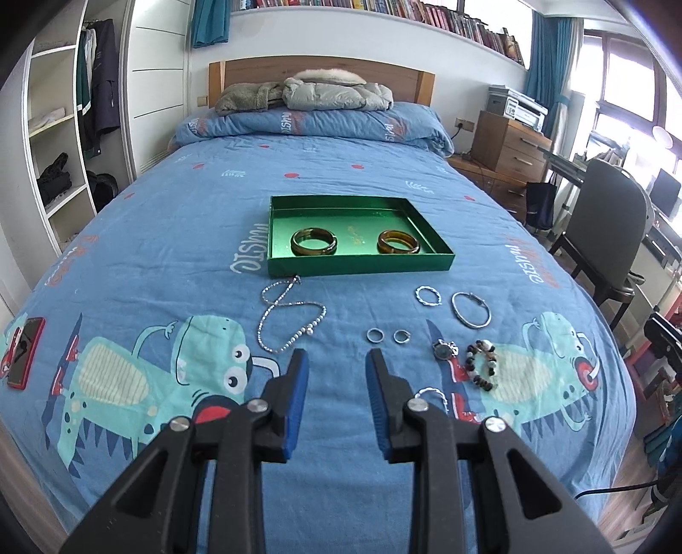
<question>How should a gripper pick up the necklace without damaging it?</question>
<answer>Pinch it gently and lift it slowly so that the strand doesn't snag or snap.</answer>
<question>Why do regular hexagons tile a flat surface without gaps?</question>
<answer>Each interior angle is 120 degrees, so three hexagons meeting at a point fill exactly 360 degrees.</answer>
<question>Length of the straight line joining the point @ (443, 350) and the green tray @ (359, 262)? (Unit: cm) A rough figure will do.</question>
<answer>~17 cm</answer>
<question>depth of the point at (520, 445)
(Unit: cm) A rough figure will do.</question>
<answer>~5 cm</answer>
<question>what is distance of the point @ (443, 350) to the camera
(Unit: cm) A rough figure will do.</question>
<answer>~29 cm</answer>
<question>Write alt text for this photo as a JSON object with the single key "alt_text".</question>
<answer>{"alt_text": "A gripper reaches over a blue cartoon-print bedspread where assorted jewelry lies around a green tray holding two bangles."}</answer>
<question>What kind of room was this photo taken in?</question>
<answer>A bedroom</answer>
